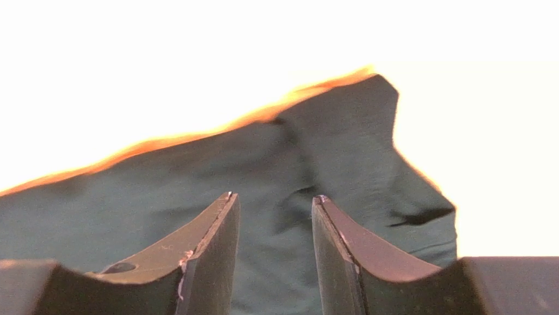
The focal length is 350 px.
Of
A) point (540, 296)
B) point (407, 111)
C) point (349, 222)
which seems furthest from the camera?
point (407, 111)

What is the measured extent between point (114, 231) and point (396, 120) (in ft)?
0.63

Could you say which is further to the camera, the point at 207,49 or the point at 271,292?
the point at 271,292

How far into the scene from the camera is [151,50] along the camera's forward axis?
19.2cm

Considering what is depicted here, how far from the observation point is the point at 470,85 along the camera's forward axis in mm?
194

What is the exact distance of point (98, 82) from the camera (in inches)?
7.94

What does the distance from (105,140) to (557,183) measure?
0.933 ft

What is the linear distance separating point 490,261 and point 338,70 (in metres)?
0.17

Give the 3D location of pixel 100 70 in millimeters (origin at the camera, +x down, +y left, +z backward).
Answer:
(-50, 102, -198)

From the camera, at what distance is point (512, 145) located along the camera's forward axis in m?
0.21

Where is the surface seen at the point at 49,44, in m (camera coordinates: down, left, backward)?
(-0.063, 0.128, -0.193)

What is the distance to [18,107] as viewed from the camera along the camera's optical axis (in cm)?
21.1

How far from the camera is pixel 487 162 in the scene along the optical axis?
215mm

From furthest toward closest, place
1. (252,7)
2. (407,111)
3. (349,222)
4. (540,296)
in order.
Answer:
1. (407,111)
2. (252,7)
3. (349,222)
4. (540,296)

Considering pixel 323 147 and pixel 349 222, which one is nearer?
pixel 349 222

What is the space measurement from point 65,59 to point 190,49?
0.07m

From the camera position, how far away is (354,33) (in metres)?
0.18

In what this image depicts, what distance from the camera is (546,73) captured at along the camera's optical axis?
0.19 m

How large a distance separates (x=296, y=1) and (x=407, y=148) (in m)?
0.11

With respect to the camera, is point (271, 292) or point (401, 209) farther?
point (271, 292)

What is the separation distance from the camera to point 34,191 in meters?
0.23

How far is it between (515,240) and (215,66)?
0.753ft

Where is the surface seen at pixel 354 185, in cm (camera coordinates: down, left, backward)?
(1.6, -4.3, -20.4)
